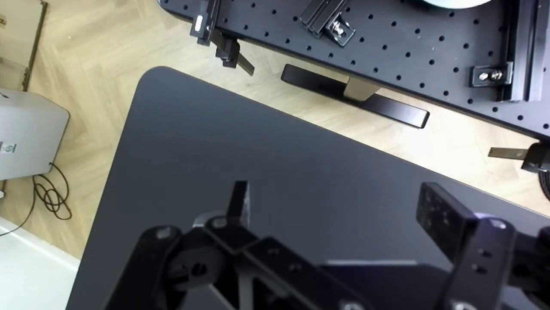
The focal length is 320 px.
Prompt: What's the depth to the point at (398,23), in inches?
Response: 15.7in.

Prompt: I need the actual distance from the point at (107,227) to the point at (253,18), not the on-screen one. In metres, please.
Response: 0.536m.

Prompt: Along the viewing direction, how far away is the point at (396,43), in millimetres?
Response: 400mm.

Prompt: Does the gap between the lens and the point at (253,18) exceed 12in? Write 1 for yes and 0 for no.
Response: 1

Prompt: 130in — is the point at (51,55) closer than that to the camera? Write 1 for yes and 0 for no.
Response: 1

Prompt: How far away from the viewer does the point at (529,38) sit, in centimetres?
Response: 35.1cm.

